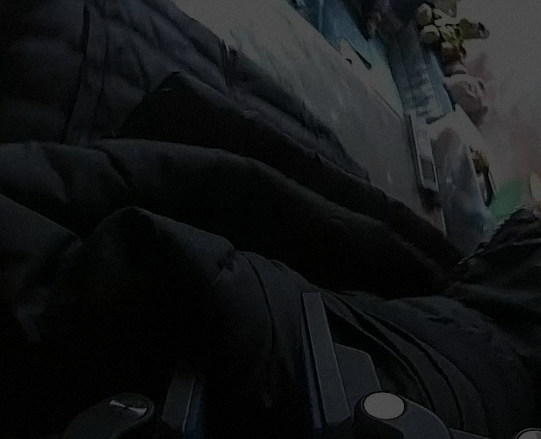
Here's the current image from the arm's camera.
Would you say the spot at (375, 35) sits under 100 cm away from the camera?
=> nope
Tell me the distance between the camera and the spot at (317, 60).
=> That's 87.0 cm.
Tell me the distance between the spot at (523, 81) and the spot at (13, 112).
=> approx 277.5 cm
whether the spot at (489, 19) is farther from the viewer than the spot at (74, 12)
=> yep
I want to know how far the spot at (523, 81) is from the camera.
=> It's roughly 248.6 cm from the lens.
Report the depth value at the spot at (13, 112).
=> It's roughly 29.8 cm from the lens.
